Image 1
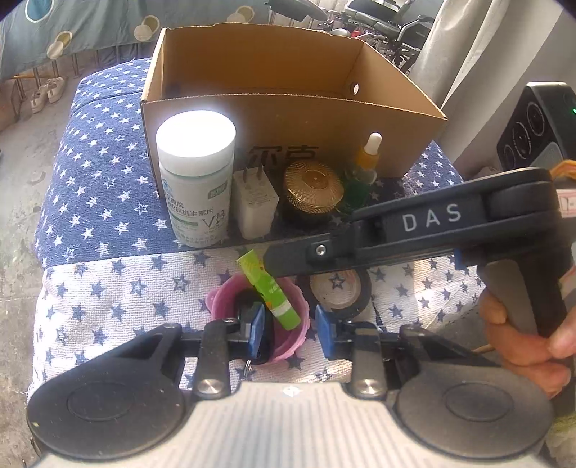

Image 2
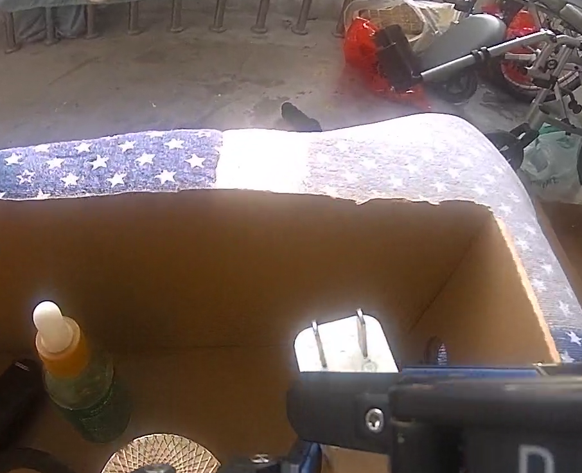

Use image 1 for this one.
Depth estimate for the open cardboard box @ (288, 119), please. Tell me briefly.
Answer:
Looks like 21.3 centimeters.
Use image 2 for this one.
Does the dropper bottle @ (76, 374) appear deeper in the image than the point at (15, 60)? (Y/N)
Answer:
N
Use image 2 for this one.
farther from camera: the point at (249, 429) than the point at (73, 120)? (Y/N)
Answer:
N
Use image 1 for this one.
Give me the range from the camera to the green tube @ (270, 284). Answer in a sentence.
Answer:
Its depth is about 19.0 centimeters.
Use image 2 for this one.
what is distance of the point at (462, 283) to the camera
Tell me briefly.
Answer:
Maybe 22.0 centimeters.
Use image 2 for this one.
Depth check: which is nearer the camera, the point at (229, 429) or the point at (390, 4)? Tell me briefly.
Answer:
Closer: the point at (229, 429)
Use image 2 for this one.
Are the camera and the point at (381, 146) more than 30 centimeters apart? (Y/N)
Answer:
Y
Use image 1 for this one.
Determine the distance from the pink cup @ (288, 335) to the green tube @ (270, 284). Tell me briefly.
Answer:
Just about 4.7 centimeters.
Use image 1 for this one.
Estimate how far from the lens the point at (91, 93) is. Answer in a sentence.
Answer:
It's 31.4 centimeters away.
